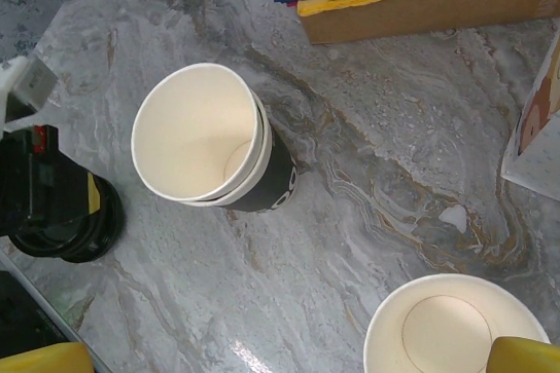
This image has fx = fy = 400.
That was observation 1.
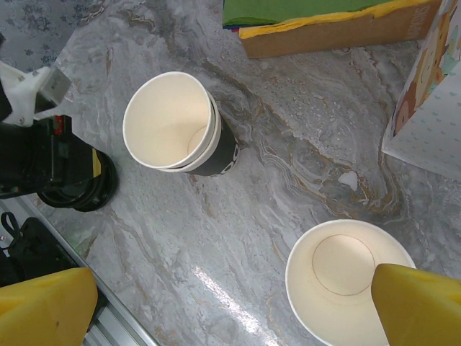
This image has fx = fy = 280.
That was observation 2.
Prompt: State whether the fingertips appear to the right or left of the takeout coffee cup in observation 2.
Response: Left.

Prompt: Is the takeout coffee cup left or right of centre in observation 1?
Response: Right.

